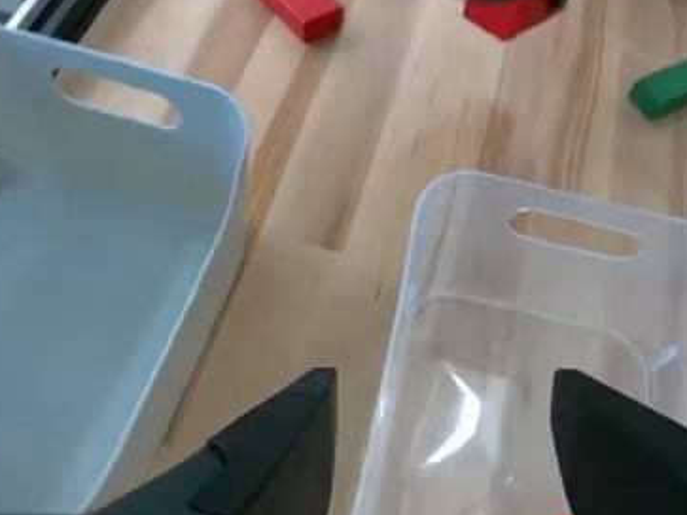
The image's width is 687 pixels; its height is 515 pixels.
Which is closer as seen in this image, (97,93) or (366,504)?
(366,504)

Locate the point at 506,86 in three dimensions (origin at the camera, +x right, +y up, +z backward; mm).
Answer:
(101, 105, -375)

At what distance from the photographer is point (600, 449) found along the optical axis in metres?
0.082

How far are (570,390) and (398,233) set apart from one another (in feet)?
0.743

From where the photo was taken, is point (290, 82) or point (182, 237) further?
point (290, 82)

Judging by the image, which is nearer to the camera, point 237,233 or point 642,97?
point 237,233

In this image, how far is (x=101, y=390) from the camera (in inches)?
10.55

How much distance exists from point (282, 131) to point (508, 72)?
0.147m

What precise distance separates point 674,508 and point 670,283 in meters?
0.243

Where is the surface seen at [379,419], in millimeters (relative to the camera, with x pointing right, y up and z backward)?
(16, -71, -267)

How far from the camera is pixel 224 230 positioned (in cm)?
24.7

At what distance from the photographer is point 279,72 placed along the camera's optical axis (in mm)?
371

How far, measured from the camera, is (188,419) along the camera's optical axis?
0.265m

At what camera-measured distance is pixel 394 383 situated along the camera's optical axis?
10.86 inches

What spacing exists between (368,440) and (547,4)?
9.52 inches

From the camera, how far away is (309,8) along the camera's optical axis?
14.96 inches

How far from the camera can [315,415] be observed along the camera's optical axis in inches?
3.32

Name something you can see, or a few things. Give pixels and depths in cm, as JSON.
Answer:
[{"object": "green block", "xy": [684, 84], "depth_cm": 36.6}, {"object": "opaque white tray", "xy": [197, 158], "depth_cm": 28.2}]
